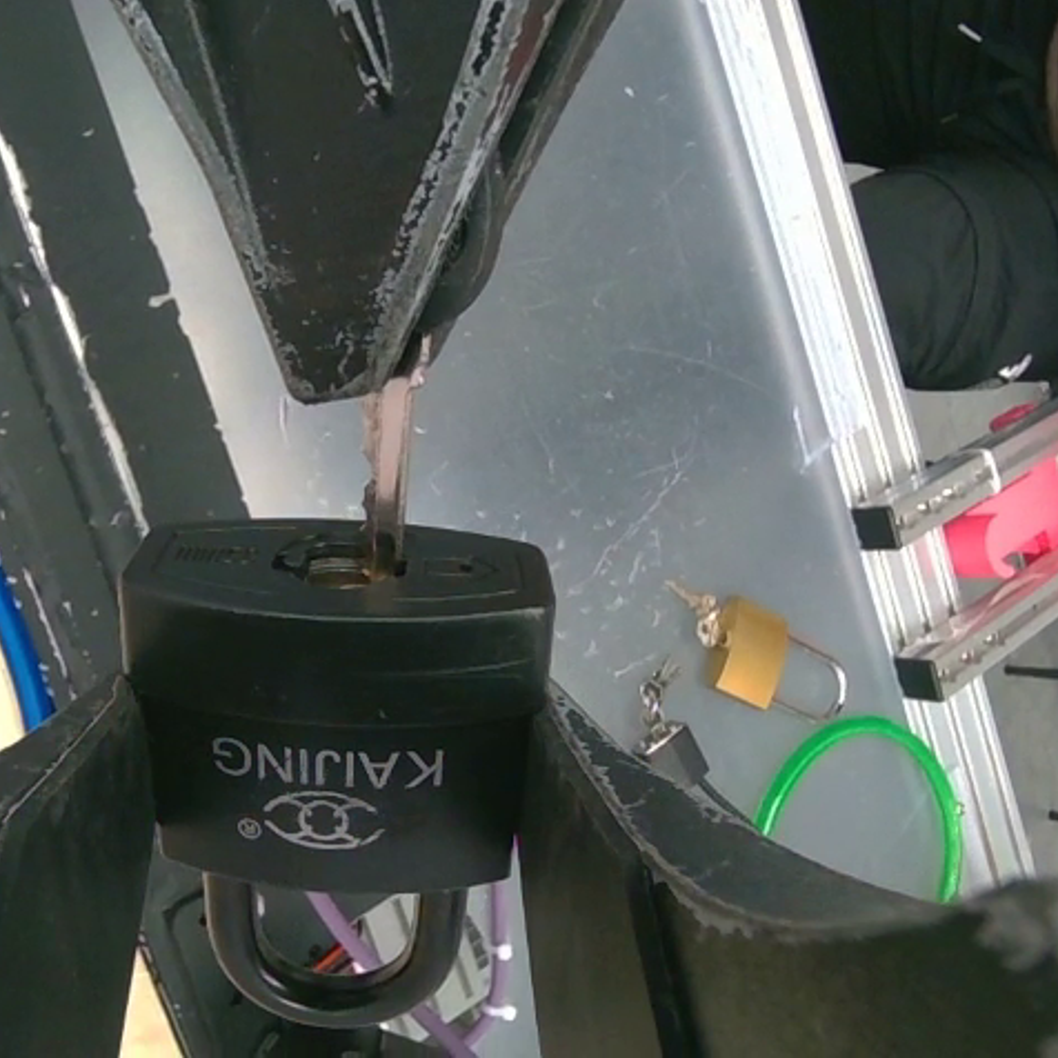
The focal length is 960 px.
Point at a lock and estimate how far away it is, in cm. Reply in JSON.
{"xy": [338, 690], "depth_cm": 11.8}
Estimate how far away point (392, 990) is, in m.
0.148
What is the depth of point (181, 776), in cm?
12.9
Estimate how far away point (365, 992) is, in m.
0.149
